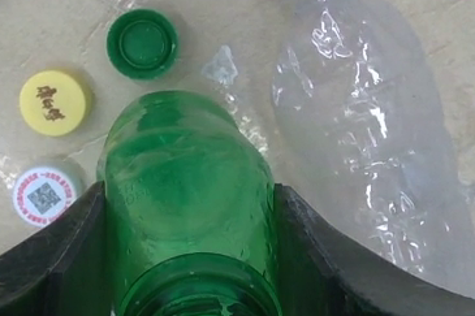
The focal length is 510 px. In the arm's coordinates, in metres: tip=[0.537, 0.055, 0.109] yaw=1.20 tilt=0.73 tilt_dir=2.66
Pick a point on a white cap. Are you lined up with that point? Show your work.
White cap: at (47, 195)
Going straight down, the gripper lands at: (196, 195)
Offset right in the picture: about -0.060 m
Offset up in the picture: about -0.023 m
Picture right, in the arm's axes = (cos(yaw), sin(yaw)) = (cos(1.20), sin(1.20)) = (0.362, 0.932)
Picture up, in the arm's axes = (-sin(yaw), cos(yaw)) = (-0.932, 0.362)
Move = offset right * picture right + offset up * picture up = -0.060 * (0.362, 0.932) + (-0.023) * (-0.932, 0.362) = (0.000, -0.064) m
Goal = tip + move = (0.537, 0.055) + (0.000, -0.064) = (0.537, -0.009) m
Distance to move = sqrt(0.000^2 + (-0.064)^2) = 0.064 m
Lined up (within 0.02 m)? 0.064 >= 0.02, so no
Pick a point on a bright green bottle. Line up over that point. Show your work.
Bright green bottle: at (191, 243)
Going straight down, the gripper lands at: (196, 195)
Offset right in the picture: about -0.005 m
Offset up in the picture: about 0.001 m
Picture right, in the arm's axes = (cos(yaw), sin(yaw)) = (cos(1.20), sin(1.20)) = (0.362, 0.932)
Picture up, in the arm's axes = (-sin(yaw), cos(yaw)) = (-0.932, 0.362)
Move = offset right * picture right + offset up * picture up = -0.005 * (0.362, 0.932) + 0.001 * (-0.932, 0.362) = (-0.003, -0.004) m
Goal = tip + move = (0.537, 0.055) + (-0.003, -0.004) = (0.534, 0.051) m
Distance to move = sqrt((-0.003)^2 + (-0.004)^2) = 0.005 m
Lined up before the move (within 0.02 m)? 0.005 < 0.02, so yes
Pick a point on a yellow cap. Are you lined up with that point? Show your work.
Yellow cap: at (56, 98)
Going straight down, the gripper lands at: (196, 195)
Offset right in the picture: about -0.053 m
Offset up in the picture: about 0.021 m
Picture right, in the arm's axes = (cos(yaw), sin(yaw)) = (cos(1.20), sin(1.20)) = (0.362, 0.932)
Picture up, in the arm's axes = (-sin(yaw), cos(yaw)) = (-0.932, 0.362)
Move = offset right * picture right + offset up * picture up = -0.053 * (0.362, 0.932) + 0.021 * (-0.932, 0.362) = (-0.039, -0.042) m
Goal = tip + move = (0.537, 0.055) + (-0.039, -0.042) = (0.498, 0.013) m
Distance to move = sqrt((-0.039)^2 + (-0.042)^2) = 0.057 m
Lined up (within 0.02 m)? 0.057 >= 0.02, so no
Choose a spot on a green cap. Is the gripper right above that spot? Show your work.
Green cap: at (142, 43)
Going straight down, the gripper lands at: (196, 195)
Offset right in the picture: about -0.016 m
Offset up in the picture: about 0.044 m
Picture right, in the arm's axes = (cos(yaw), sin(yaw)) = (cos(1.20), sin(1.20)) = (0.362, 0.932)
Picture up, in the arm's axes = (-sin(yaw), cos(yaw)) = (-0.932, 0.362)
Move = offset right * picture right + offset up * picture up = -0.016 * (0.362, 0.932) + 0.044 * (-0.932, 0.362) = (-0.047, 0.001) m
Goal = tip + move = (0.537, 0.055) + (-0.047, 0.001) = (0.490, 0.056) m
Distance to move = sqrt((-0.047)^2 + 0.001^2) = 0.047 m
Lined up (within 0.02 m)? 0.047 >= 0.02, so no
